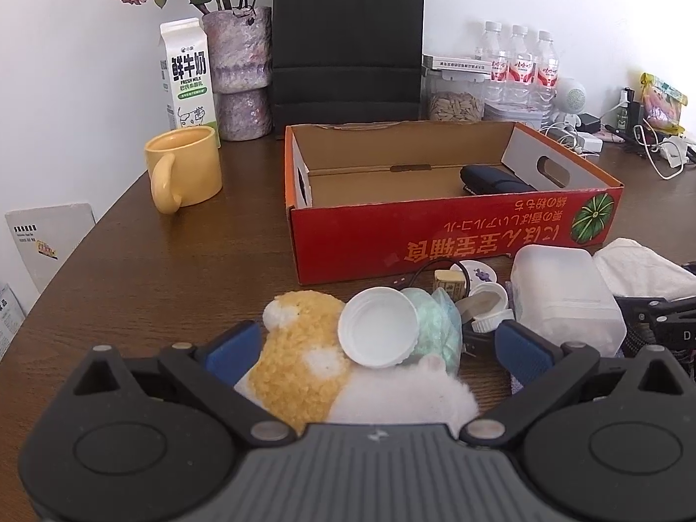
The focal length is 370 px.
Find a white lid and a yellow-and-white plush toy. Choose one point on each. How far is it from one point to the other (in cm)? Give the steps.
White lid: pixel (378, 327), depth ≈ 17.7 cm
Yellow-and-white plush toy: pixel (302, 362), depth ≈ 16.0 cm
Difference across the image ≈ 3.7 cm
Depth difference = 17.7 - 16.0 = 1.7 cm
Total distance = sqrt(difference across the image^2 + depth difference^2) = sqrt(3.7^2 + 1.7^2) = 4.1 cm
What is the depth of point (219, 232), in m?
0.358
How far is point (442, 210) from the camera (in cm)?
27.6
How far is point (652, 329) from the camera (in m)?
0.184
